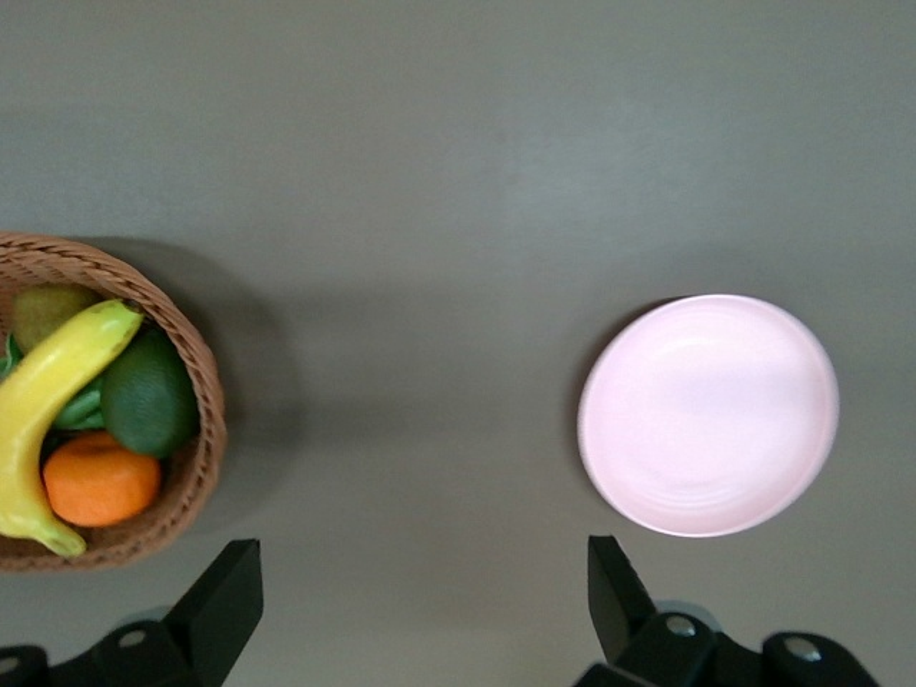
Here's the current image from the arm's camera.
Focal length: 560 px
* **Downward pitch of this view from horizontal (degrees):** 80°
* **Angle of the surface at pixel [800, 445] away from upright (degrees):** 67°
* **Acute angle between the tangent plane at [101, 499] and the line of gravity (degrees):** 68°
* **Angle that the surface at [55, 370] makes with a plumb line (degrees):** 72°
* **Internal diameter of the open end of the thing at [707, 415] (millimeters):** 186 mm
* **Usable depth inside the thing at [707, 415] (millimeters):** 16 mm
